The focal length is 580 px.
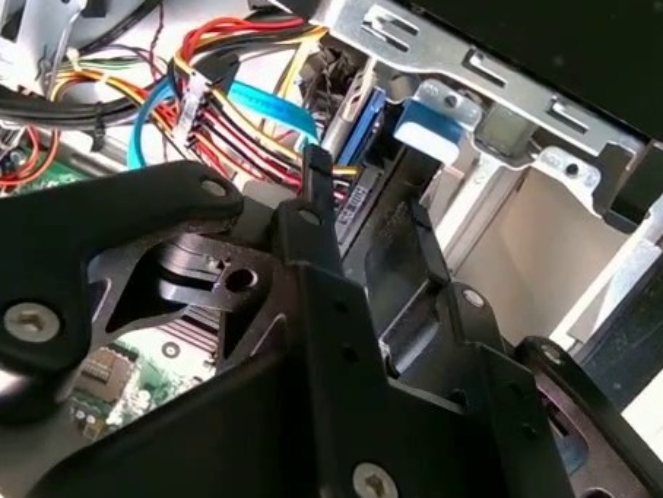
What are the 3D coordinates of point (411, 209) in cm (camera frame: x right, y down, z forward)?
(2.1, -1.0, 15.3)

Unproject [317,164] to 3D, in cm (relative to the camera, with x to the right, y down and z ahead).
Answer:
(-0.4, -2.1, 14.6)

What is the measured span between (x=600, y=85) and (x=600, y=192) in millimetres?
33

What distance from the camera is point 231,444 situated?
0.07m

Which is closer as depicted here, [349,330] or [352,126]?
[349,330]

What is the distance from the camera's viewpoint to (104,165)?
0.32 metres

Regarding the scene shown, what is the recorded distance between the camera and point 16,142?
298 millimetres

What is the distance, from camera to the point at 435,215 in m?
0.17

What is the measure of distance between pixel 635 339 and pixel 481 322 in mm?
60

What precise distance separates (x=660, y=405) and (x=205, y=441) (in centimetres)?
38.5

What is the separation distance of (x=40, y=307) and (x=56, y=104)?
0.21 m

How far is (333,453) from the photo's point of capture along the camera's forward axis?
0.07 m

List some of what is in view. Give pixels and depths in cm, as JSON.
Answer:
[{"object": "disk", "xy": [365, 130], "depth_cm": 15.8}]

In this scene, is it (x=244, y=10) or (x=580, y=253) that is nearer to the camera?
(x=580, y=253)

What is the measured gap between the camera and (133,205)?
93mm

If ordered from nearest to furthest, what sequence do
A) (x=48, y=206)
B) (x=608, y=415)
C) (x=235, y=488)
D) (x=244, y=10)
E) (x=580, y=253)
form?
(x=235, y=488) → (x=48, y=206) → (x=608, y=415) → (x=580, y=253) → (x=244, y=10)

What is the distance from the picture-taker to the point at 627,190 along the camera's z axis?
140 millimetres

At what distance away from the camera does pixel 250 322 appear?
11.3 cm
